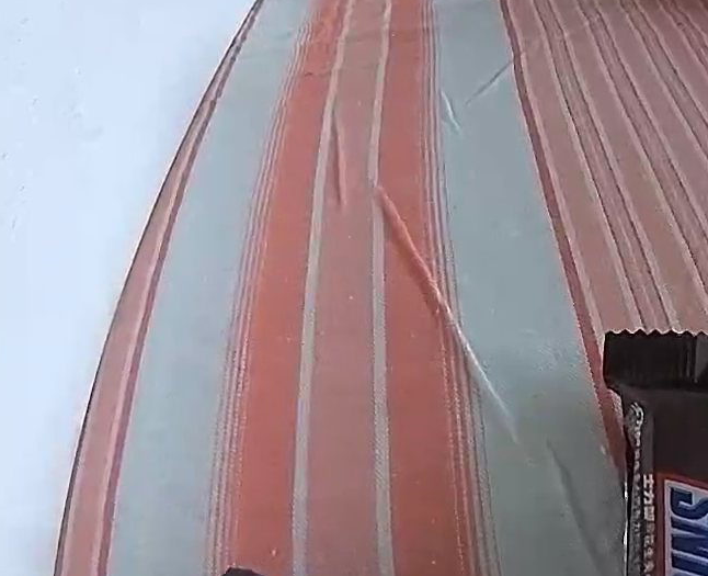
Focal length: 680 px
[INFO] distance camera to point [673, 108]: 171 mm
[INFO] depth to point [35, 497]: 124 mm
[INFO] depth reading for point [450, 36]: 222 mm
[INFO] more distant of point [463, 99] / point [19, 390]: point [463, 99]
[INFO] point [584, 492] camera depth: 106 mm
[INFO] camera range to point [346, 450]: 124 mm
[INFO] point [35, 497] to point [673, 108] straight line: 187 mm
